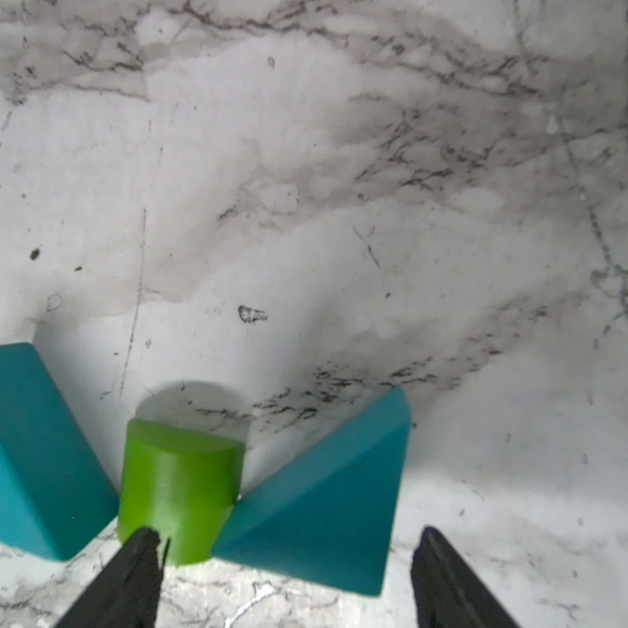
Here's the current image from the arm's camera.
Where does the teal triangle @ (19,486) lie, in centimeters, relative to the point between the gripper's closed fingertips? Use camera axes x forward, y right, z down. 1.6, -7.0, -1.0
Estimate the camera-relative 3D coordinates of the lime-green stub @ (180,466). Units: centimeters. Axes: x forward, y right, z down. 11.7, -3.0, 3.8
